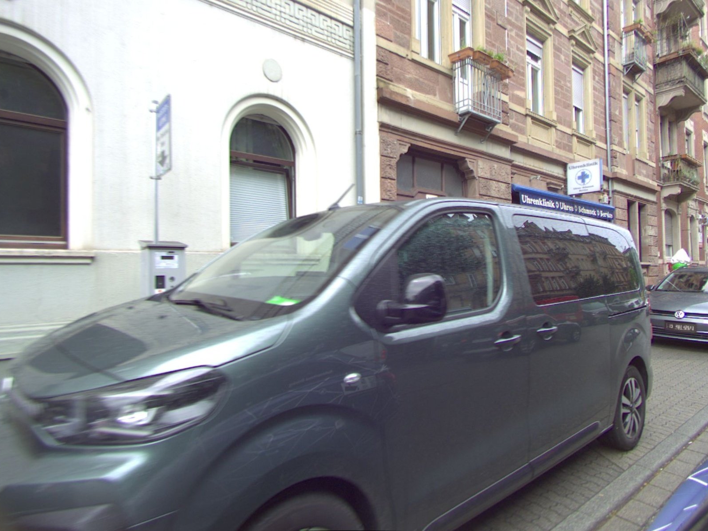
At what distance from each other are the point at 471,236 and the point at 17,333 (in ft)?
14.0

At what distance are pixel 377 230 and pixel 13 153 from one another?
24.2 ft

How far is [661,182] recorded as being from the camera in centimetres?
1663

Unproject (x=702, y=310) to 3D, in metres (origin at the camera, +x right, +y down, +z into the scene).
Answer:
(6.09, 0.76, 7.74)

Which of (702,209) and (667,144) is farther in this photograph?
(702,209)

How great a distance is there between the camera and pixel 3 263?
4.12 meters

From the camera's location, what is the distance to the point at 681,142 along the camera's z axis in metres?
18.5

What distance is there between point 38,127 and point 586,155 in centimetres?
1278

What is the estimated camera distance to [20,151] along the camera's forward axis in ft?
22.9

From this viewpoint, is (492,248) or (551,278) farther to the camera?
(551,278)

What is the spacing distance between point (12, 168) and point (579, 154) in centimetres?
1277

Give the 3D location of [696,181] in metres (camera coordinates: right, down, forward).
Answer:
(13.78, -3.27, 17.76)

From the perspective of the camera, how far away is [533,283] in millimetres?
2649

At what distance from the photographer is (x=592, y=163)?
11.2 meters

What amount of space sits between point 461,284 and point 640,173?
15.3m

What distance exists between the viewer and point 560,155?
11.2 metres

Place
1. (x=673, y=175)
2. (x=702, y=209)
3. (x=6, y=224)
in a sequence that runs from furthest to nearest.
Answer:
(x=702, y=209), (x=673, y=175), (x=6, y=224)

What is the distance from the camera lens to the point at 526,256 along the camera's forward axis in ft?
8.60

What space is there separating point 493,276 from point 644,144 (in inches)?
653

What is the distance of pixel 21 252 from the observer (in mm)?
4186

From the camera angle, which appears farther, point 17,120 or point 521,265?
point 17,120

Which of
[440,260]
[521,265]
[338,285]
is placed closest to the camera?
[440,260]

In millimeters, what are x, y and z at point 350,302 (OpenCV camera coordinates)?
(-28, 287, 3570)
